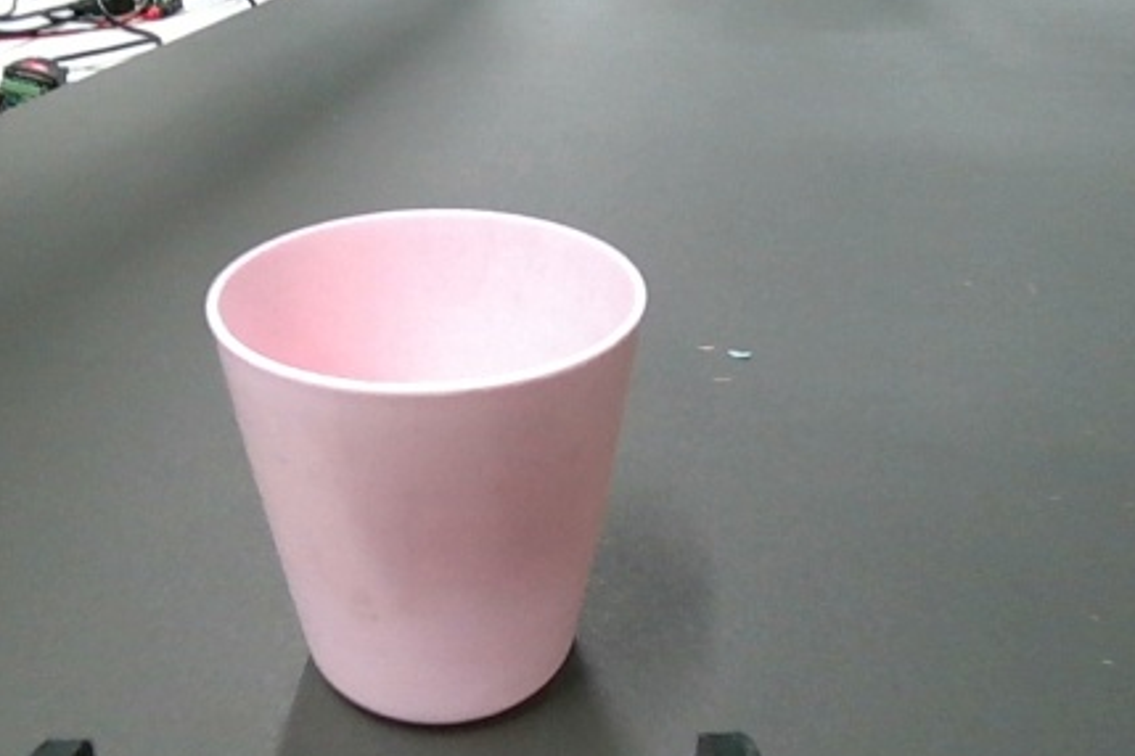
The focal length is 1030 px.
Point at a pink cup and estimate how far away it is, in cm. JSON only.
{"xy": [427, 363], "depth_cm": 22.5}
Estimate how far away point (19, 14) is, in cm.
96.4
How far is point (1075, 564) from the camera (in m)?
0.237
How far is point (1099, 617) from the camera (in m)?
0.221
